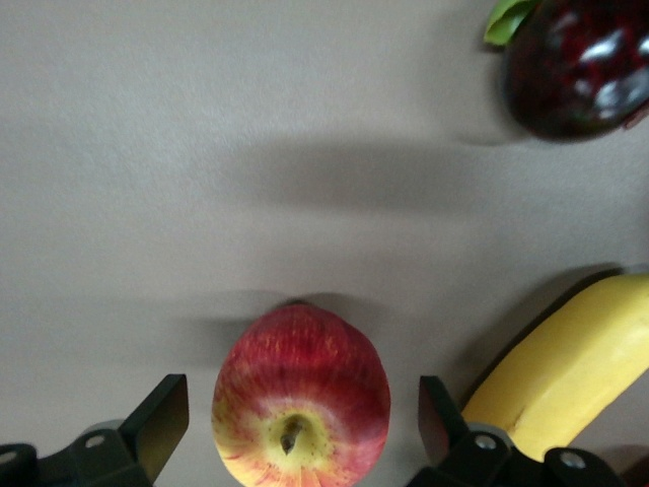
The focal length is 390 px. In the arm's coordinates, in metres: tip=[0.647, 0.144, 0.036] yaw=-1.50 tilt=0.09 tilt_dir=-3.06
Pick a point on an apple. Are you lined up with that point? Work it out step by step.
Apple: at (301, 399)
Where the gripper would land: (303, 396)
Offset right in the image ≈ 0.002 m
Offset up in the image ≈ 0.015 m
Image right, in the arm's axes = (cos(yaw), sin(yaw)) = (cos(-1.50), sin(-1.50)) = (0.071, -0.997)
Image up, in the arm's axes = (-sin(yaw), cos(yaw)) = (0.997, 0.071)
Move = offset right * image right + offset up * image up = 0.002 * (0.071, -0.997) + 0.015 * (0.997, 0.071) = (0.015, -0.001) m
Target = tip + move = (0.647, 0.144) + (0.015, -0.001) = (0.662, 0.143) m
Length of the move = sqrt(0.015^2 + (-0.001)^2) = 0.015 m
Lined up (within 0.02 m)? 0.015 < 0.02, so yes
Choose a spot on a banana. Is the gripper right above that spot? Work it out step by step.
Banana: at (567, 379)
Where the gripper would land: (303, 396)
Offset right in the image ≈ 0.113 m
Offset up in the image ≈ 0.003 m
Image right, in the arm's axes = (cos(yaw), sin(yaw)) = (cos(-1.50), sin(-1.50)) = (0.071, -0.997)
Image up, in the arm's axes = (-sin(yaw), cos(yaw)) = (0.997, 0.071)
Move = offset right * image right + offset up * image up = 0.113 * (0.071, -0.997) + 0.003 * (0.997, 0.071) = (0.011, -0.112) m
Target = tip + move = (0.647, 0.144) + (0.011, -0.112) = (0.658, 0.032) m
Length of the move = sqrt(0.011^2 + (-0.112)^2) = 0.113 m
Lined up (within 0.02 m)? 0.113 >= 0.02, so no
